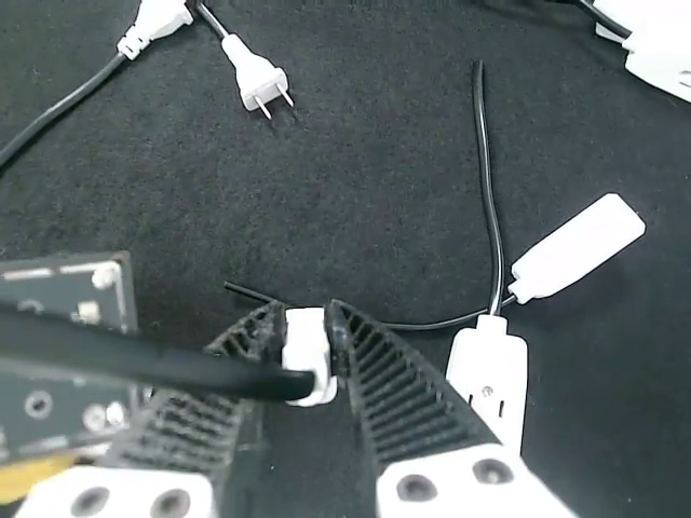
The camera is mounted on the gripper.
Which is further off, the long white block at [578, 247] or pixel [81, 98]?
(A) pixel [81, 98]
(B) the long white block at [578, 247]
(A)
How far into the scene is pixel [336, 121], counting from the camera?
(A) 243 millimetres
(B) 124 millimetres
(A)
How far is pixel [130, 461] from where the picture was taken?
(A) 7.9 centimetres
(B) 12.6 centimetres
(A)
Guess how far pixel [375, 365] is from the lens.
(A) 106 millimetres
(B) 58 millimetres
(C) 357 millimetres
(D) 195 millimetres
(A)
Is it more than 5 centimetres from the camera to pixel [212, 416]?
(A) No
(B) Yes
(B)
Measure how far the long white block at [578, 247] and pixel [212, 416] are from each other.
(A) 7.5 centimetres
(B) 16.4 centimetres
(B)
